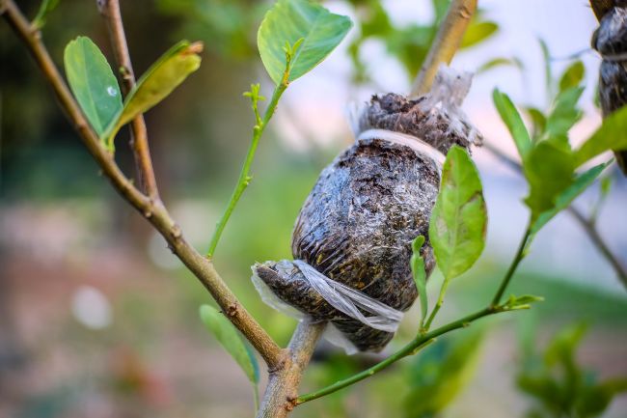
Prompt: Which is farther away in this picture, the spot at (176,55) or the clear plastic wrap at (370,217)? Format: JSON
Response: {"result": "clear plastic wrap at (370,217)"}

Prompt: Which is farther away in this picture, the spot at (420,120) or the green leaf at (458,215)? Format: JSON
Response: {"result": "spot at (420,120)"}

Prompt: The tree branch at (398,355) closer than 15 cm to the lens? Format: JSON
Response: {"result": false}

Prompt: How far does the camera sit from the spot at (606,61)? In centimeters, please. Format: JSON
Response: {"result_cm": 39.9}

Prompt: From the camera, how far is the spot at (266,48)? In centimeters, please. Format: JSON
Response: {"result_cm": 38.6}

